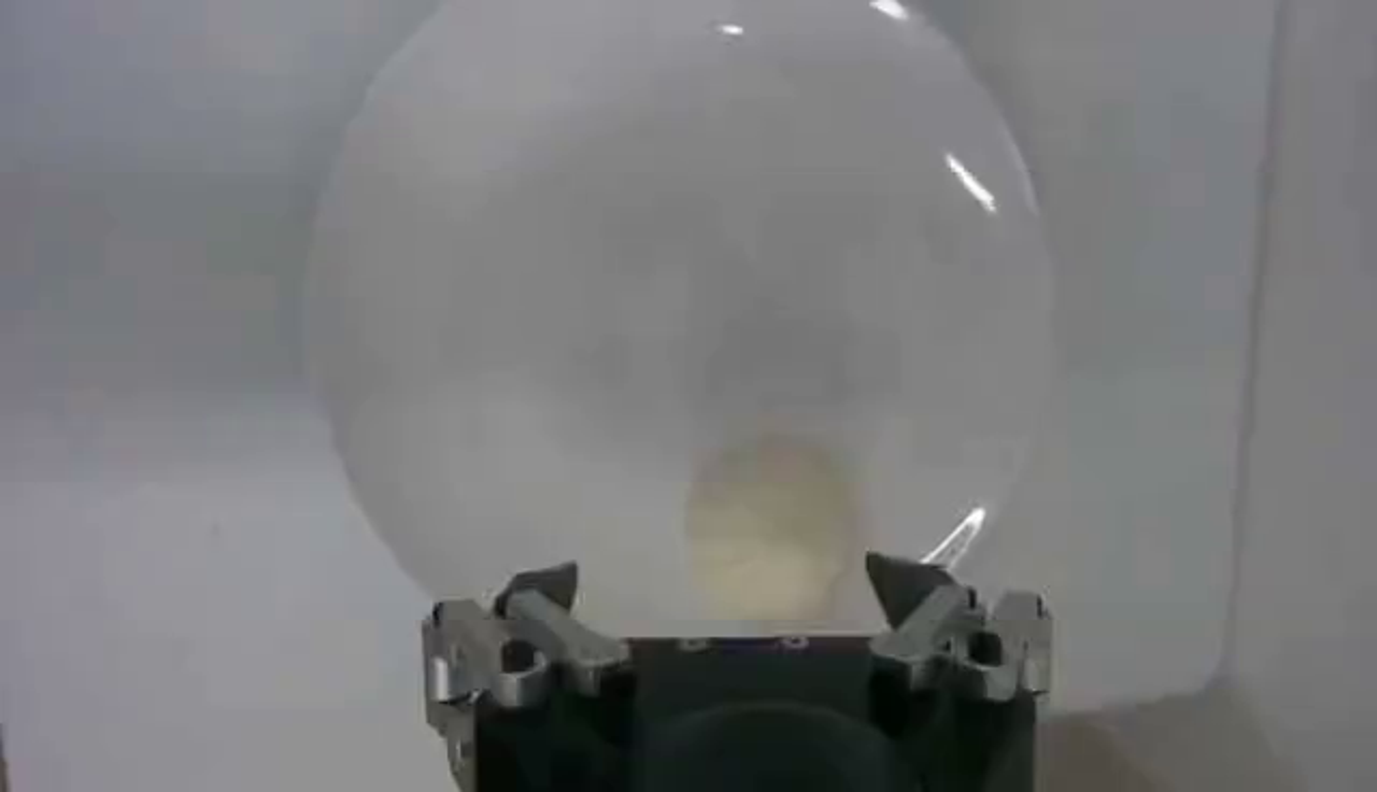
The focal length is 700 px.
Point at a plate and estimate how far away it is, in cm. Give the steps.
Position in the image: (538, 323)
Edges: (308, 317), (1048, 317)
Apparent span = 1048 - 308 = 740 px
Actual span ≈ 31.9 cm
Depth = focal length * actual span / apparent span = 700 * 31.9 / 740 = 30.2 cm
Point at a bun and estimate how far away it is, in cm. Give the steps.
Position in the image: (771, 528)
Edges: (759, 442), (787, 619)
Apparent span = sqrt((787 - 759)^2 + (619 - 442)^2) = 179 px
Actual span ≈ 8.5 cm
Depth = focal length * actual span / apparent span = 700 * 8.5 / 179 = 33.2 cm
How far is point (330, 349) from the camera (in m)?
0.267
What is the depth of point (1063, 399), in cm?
34.5
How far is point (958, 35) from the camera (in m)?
0.315
